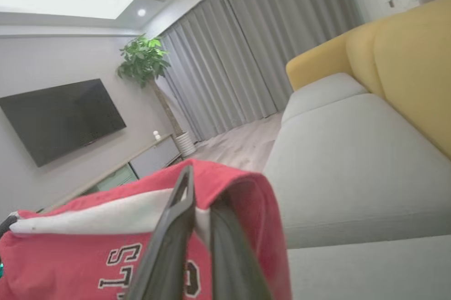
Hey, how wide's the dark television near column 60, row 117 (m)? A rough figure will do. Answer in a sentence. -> The dark television near column 60, row 117 is approximately 0.73 metres in width.
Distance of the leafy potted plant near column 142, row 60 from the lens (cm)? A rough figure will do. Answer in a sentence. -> The leafy potted plant near column 142, row 60 is at a depth of 336 centimetres.
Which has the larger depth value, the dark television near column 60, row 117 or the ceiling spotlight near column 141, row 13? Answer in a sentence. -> Out of the dark television near column 60, row 117 and the ceiling spotlight near column 141, row 13, the one further from the camera is the ceiling spotlight.
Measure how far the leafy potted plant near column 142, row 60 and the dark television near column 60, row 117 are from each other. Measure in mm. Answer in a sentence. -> The 3D distance between the leafy potted plant near column 142, row 60 and the dark television near column 60, row 117 comes to 1518 millimetres.
